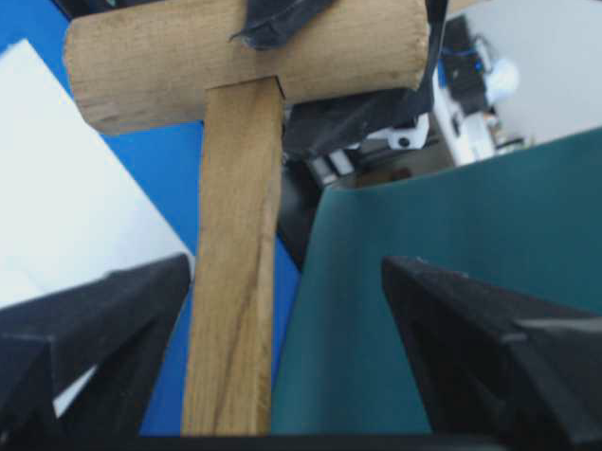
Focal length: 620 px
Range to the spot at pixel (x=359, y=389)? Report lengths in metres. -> The spot at pixel (x=359, y=389) sits about 0.490 metres away.
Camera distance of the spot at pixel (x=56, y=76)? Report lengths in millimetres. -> Estimated at 444 millimetres.
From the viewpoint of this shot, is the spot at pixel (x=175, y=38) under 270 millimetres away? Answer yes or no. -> yes
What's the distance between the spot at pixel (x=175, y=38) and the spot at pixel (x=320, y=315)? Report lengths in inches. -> approx 17.6 inches
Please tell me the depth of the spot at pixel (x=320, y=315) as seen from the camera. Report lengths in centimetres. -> 57.8 centimetres from the camera.
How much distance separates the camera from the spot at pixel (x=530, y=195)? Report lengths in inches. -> Roughly 21.2 inches.
